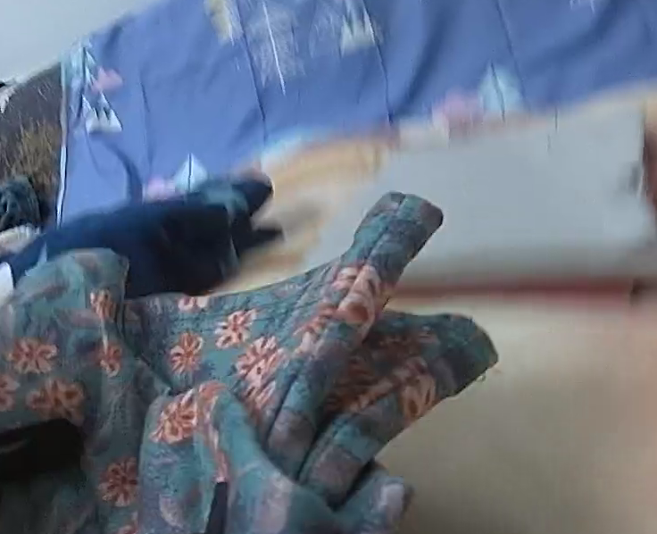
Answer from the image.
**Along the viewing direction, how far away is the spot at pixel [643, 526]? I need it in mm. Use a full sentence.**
The range from the camera to the spot at pixel [643, 526] is 145 millimetres.

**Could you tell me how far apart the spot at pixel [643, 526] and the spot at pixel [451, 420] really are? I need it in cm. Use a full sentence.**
A straight line from the spot at pixel [643, 526] to the spot at pixel [451, 420] would be 9 centimetres long.

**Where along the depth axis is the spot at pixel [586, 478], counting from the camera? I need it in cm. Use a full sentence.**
Measured from the camera, the spot at pixel [586, 478] is 17 centimetres away.

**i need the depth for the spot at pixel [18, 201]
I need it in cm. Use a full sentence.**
The estimated depth of the spot at pixel [18, 201] from the camera is 118 centimetres.

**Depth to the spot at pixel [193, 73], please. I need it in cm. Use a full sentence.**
From the viewpoint of this photo, the spot at pixel [193, 73] is 109 centimetres away.

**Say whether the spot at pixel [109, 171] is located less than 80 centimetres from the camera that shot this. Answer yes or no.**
no

